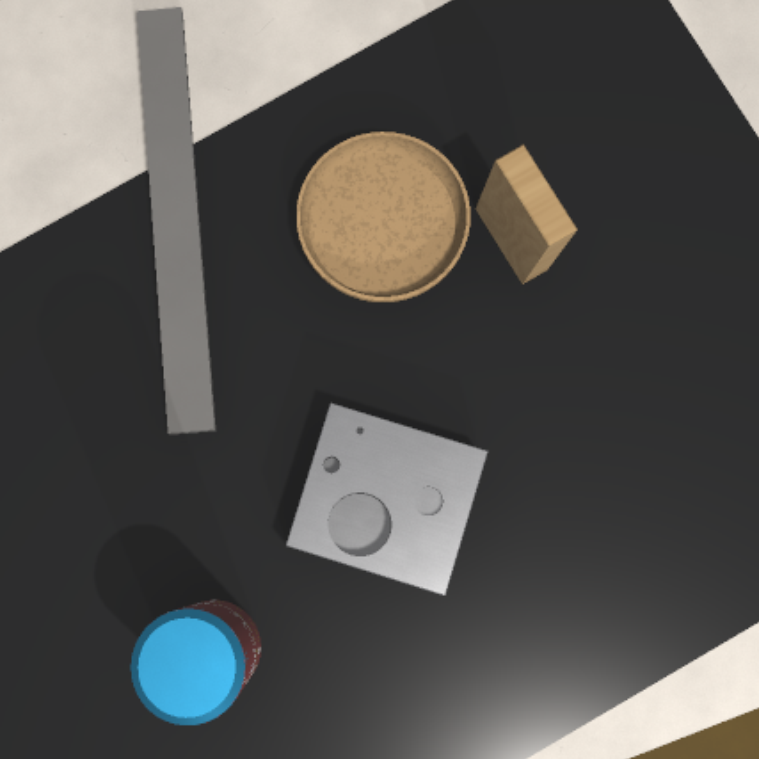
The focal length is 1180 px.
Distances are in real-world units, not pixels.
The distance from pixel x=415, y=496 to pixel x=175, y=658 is 177 mm.
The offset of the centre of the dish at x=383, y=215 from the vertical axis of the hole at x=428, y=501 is 167 mm.
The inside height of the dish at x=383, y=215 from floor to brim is 16 mm.
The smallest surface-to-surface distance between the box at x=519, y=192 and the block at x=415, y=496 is 105 mm.
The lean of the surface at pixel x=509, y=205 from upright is 0 deg.
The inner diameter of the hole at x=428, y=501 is 16 mm.
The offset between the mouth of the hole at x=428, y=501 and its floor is 4 mm.
